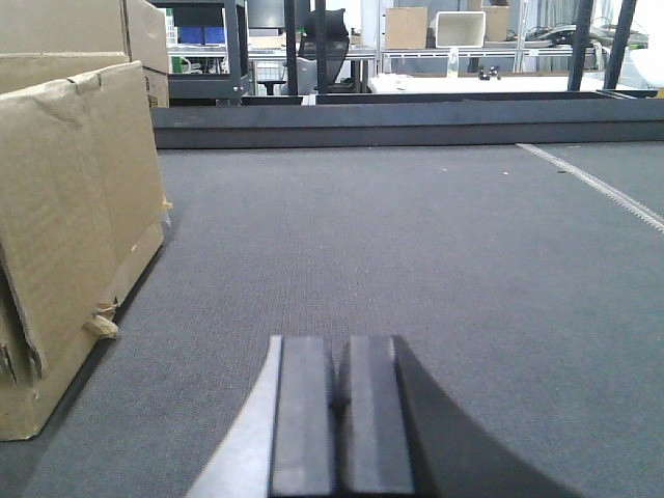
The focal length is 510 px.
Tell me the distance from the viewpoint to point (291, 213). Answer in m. Around 0.650m.
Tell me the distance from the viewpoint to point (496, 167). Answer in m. Around 0.829m.
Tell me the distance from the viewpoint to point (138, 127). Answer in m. Around 0.479m.
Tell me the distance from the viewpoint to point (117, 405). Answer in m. Around 0.332m.
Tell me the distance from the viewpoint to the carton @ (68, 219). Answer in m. Around 0.333m.
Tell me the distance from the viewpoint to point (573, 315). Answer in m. Around 0.422m.
